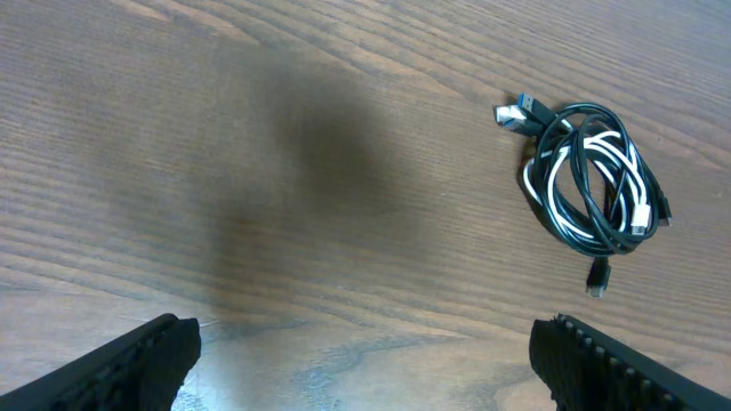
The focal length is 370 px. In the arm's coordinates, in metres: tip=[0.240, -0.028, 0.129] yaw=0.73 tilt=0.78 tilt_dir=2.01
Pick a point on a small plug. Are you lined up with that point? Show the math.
Small plug: pixel (597, 280)
Where the gripper would land if lowered straight down: (302, 323)
Offset right in the picture ~ 0.221 m
Offset up in the picture ~ 0.032 m
Picture right, in the arm's axes = (cos(yaw), sin(yaw)) = (cos(0.73), sin(0.73)) = (0.745, 0.667)
Picture up, in the arm's axes = (-sin(yaw), cos(yaw)) = (-0.667, 0.745)
Move = offset right * picture right + offset up * picture up = 0.221 * (0.745, 0.667) + 0.032 * (-0.667, 0.745) = (0.143, 0.171) m
Target = tip + move = (0.240, -0.028) + (0.143, 0.171) = (0.383, 0.143) m
Distance to move = sqrt(0.143**2 + 0.171**2) = 0.223 m
Lined up (within 0.02 m)? 0.223 >= 0.02, so no
